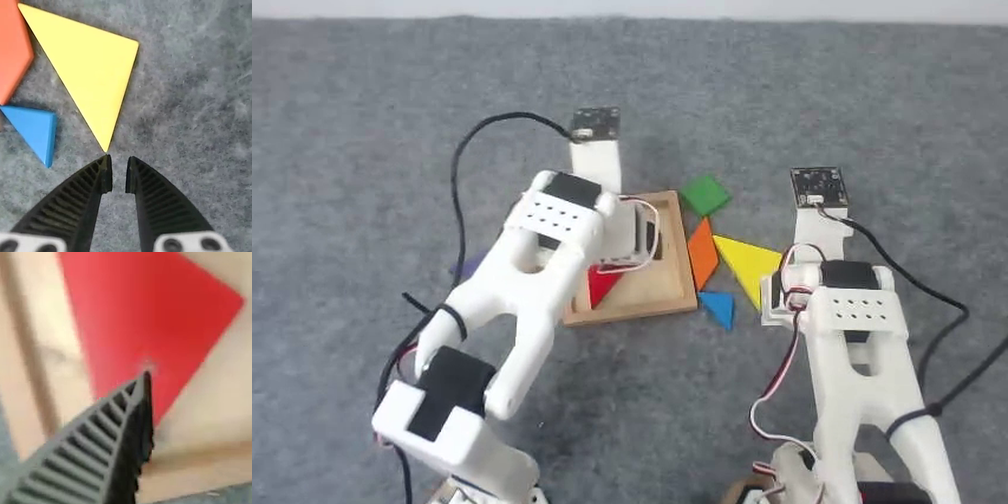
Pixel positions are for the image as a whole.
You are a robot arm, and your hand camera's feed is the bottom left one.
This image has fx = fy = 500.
(1) What's the depth to the spot at pixel (132,346)? No need to be exact. Say it as you would aloud.
Solution: thirteen centimetres
(2) Straight-line distance, the spot at pixel (110,275) to the spot at pixel (200,345)? No need to be exact. Say it as you would aloud.
Solution: three centimetres
(3) How far apart are the spot at pixel (132,346) and the spot at pixel (119,313) in real space, point to point? No need to be exact. Say it as you would aloud.
Solution: one centimetre
(4) Distance, the spot at pixel (97,478) to the spot at pixel (77,404)? No need to be exact. Say it as you would aloud.
Solution: seven centimetres
(5) Where along the depth axis is the spot at pixel (110,275), counting from the camera? No need to be exact. Say it as you would aloud.
Solution: twelve centimetres
